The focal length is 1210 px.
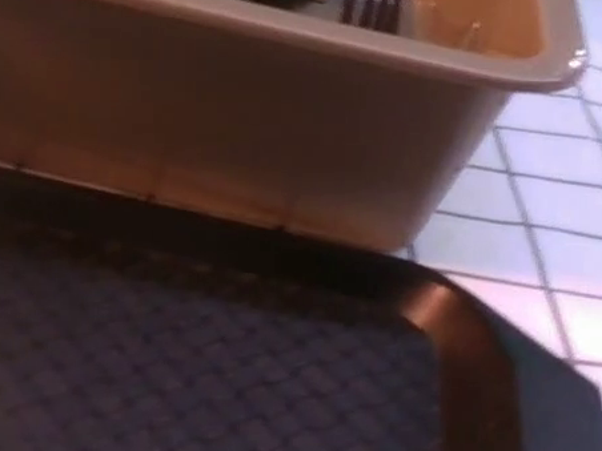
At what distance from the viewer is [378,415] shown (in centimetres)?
34.3

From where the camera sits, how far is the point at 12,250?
0.37 m

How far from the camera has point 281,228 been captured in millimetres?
421

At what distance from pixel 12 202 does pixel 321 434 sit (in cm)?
13.1

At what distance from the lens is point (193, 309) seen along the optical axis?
14.45 inches

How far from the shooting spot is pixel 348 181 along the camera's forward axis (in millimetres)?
400

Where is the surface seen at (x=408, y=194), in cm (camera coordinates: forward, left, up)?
(40.2, -3.5, 1.0)

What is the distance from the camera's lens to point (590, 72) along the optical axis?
1.954 ft

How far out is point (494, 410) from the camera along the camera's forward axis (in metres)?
0.33

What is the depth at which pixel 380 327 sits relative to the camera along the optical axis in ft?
1.24

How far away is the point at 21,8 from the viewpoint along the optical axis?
0.36m

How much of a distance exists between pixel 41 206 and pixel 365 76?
113 mm

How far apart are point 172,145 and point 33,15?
0.07m

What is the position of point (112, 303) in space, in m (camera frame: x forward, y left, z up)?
(0.362, 0.057, -0.024)

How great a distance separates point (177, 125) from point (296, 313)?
73 millimetres

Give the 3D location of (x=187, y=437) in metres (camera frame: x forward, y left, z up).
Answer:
(0.320, 0.030, -0.057)

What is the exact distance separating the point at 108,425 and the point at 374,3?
339mm
